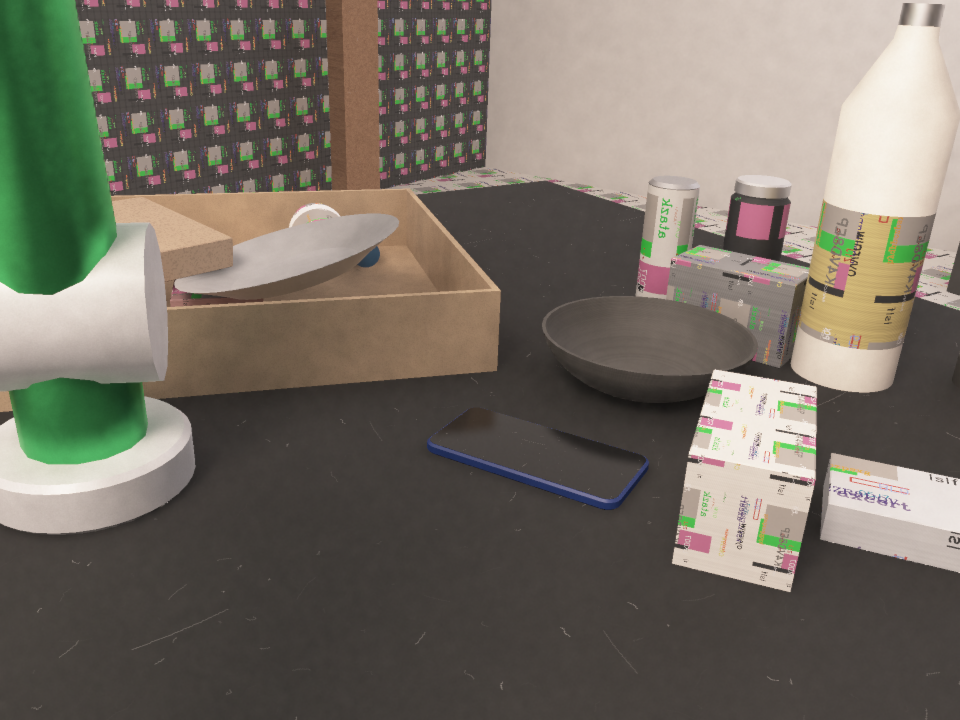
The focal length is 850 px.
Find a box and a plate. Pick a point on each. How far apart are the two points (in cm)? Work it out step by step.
Box: at (744, 295), depth ≈ 77.6 cm
Plate: at (294, 257), depth ≈ 86.7 cm
Gap in the image plane ≈ 43.5 cm
Depth gap = 86.7 - 77.6 = 9.1 cm
Distance = sqrt(gap in the image plane^2 + depth gap^2) = sqrt(43.5^2 + 9.1^2) = 44.4 cm
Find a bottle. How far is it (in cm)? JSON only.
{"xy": [878, 211], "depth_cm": 67.7}
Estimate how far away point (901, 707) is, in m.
0.408
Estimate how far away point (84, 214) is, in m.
0.459
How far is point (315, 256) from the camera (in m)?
0.850
